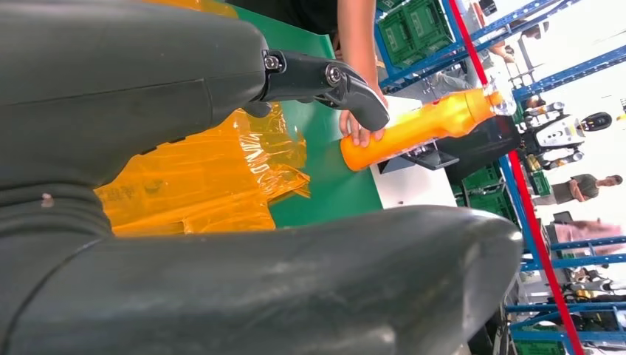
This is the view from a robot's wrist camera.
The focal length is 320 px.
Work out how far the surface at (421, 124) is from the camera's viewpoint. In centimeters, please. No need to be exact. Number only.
56
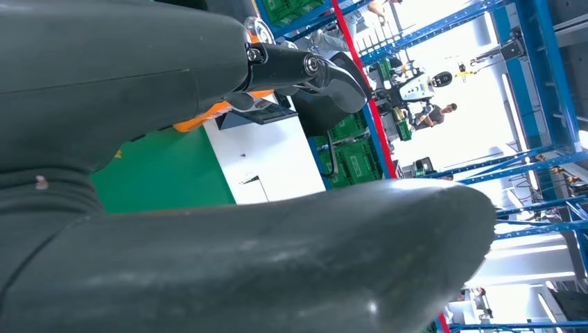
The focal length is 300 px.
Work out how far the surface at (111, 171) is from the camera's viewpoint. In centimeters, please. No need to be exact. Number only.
48
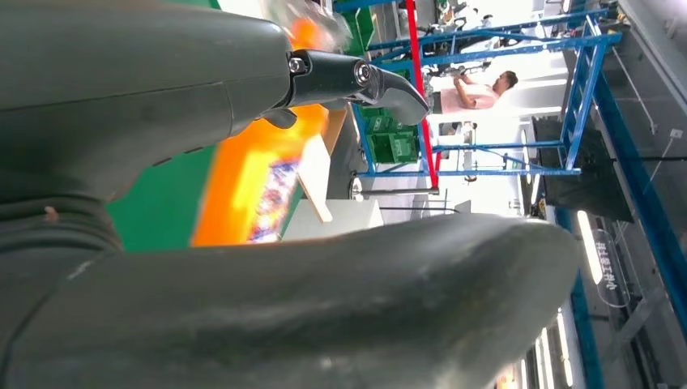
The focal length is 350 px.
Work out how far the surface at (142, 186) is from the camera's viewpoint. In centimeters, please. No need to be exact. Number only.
55
